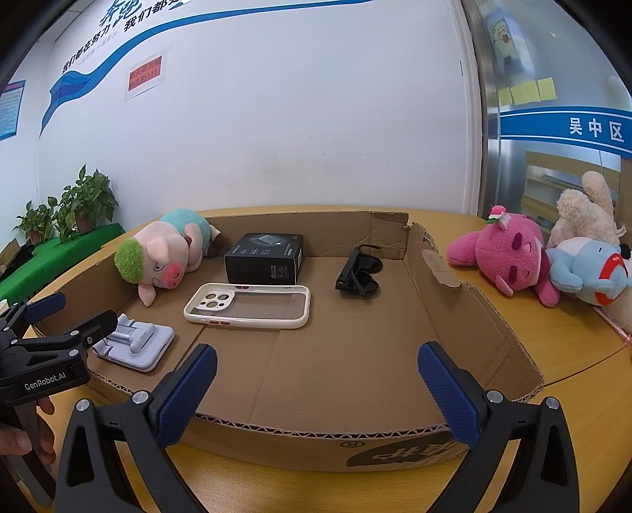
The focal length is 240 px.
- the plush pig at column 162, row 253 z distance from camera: 26.1 cm.
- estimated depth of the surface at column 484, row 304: 15.3 cm.
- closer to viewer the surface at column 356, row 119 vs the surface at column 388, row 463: The surface at column 388, row 463.
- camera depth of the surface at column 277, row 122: 75.1 cm.
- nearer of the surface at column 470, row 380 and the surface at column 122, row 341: The surface at column 470, row 380.
